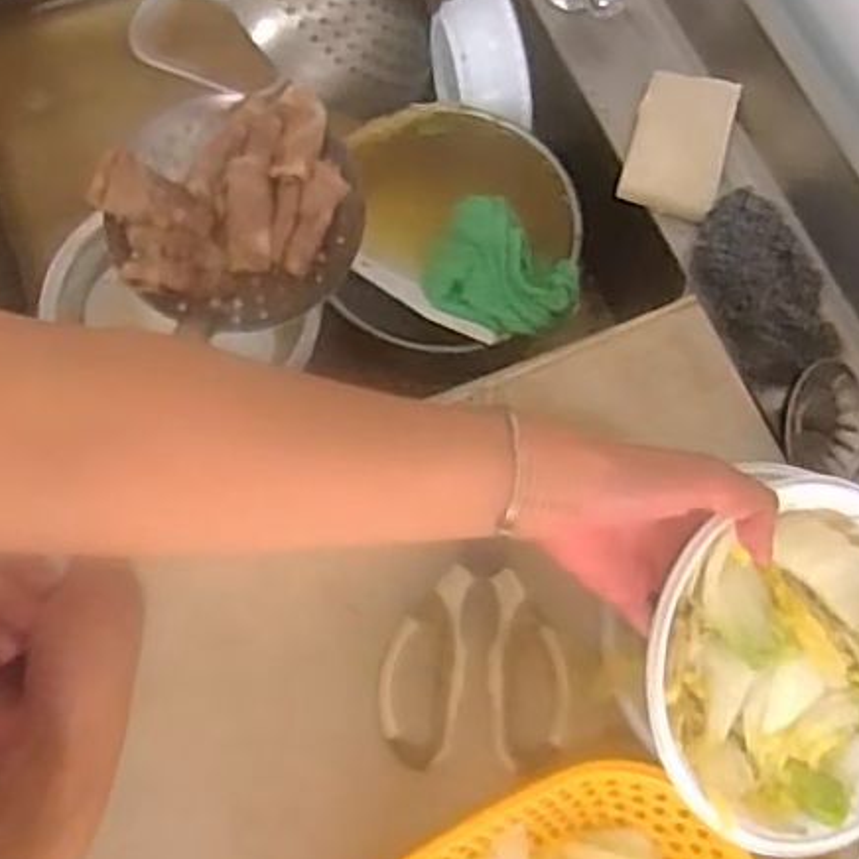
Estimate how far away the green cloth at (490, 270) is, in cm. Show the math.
Edges: (435, 242), (572, 314)
Real size ≈ 10.6 cm
Size in the image = √((572 − 435)² + (314 − 242)²) = 155 px
Focal length ≈ 1110 px
Distance from the camera = focal length × real size / size in the image = 1110 × 10.6 / 155 = 75.9 cm
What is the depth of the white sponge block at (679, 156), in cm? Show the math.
Edges: (693, 75), (661, 217)
Real size ≈ 9.5 cm
Size in the image = √((693 − 661)² + (217 − 75)²) = 146 px
Distance from the camera = focal length × real size / size in the image = 1110 × 9.5 / 146 = 72.2 cm
